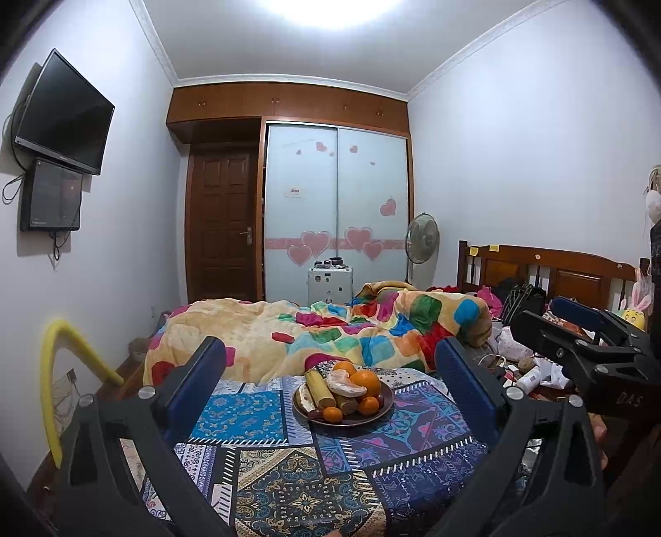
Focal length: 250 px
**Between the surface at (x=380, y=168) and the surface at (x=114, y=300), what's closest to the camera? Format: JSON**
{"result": "surface at (x=114, y=300)"}

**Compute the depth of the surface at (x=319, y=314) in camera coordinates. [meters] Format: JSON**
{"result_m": 1.27}

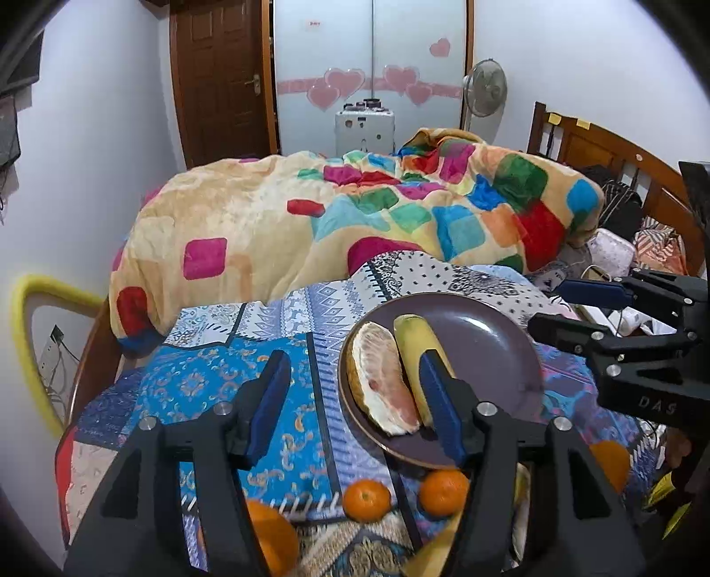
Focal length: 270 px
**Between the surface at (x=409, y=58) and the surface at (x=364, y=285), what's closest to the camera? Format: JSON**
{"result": "surface at (x=364, y=285)"}

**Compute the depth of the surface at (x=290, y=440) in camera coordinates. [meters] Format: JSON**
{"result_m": 0.20}

